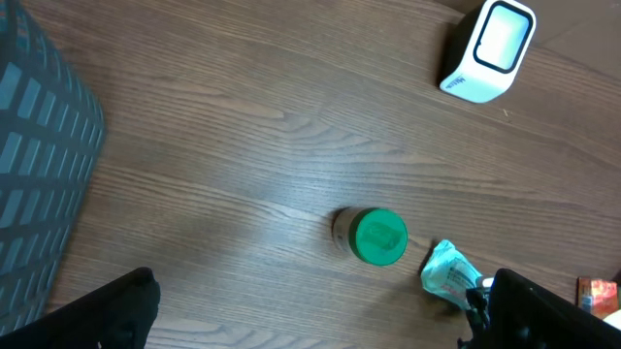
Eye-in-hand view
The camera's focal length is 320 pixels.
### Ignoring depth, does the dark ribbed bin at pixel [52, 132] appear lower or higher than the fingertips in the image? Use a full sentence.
In the image, the dark ribbed bin at pixel [52, 132] appears higher than the fingertips.

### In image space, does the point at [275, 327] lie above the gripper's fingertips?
No.

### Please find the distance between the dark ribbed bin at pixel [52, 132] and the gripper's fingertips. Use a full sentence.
The Euclidean distance from the gripper fingertips to the dark ribbed bin at pixel [52, 132] is 26.9 cm.

